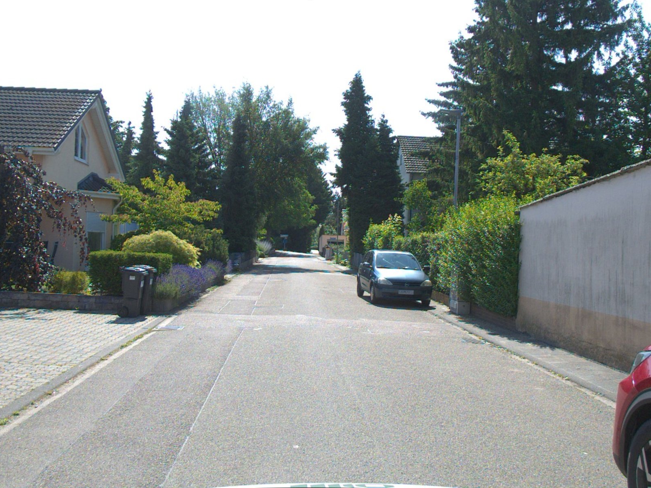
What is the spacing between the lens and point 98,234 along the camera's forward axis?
27174 millimetres

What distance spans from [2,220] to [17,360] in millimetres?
7393

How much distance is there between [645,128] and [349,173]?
19.4 meters

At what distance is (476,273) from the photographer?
14936mm

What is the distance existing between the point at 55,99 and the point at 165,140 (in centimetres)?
1267

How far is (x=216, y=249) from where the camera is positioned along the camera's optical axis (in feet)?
78.1

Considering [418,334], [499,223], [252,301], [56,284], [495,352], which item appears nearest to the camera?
[495,352]

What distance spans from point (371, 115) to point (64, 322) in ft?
121

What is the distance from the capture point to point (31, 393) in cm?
634

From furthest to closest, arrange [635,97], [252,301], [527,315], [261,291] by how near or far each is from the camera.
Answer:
[635,97] → [261,291] → [252,301] → [527,315]

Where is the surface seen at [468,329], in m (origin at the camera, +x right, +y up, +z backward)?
(2.81, -1.59, -12.99)

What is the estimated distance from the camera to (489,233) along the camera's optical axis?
13.7m

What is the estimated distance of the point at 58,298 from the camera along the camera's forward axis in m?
13.8

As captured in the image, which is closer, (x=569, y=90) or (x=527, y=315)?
(x=527, y=315)

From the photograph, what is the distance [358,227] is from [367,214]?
104 centimetres

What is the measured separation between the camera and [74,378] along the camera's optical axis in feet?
23.7

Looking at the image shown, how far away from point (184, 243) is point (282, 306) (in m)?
4.82

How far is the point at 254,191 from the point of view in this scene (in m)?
40.1

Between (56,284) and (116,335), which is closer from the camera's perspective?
(116,335)

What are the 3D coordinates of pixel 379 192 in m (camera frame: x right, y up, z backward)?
(3.54, 3.20, -43.29)

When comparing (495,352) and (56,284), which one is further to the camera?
(56,284)

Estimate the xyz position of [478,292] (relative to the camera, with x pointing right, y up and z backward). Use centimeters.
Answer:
(329, -100, -1421)

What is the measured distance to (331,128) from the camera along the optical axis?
46.0 m
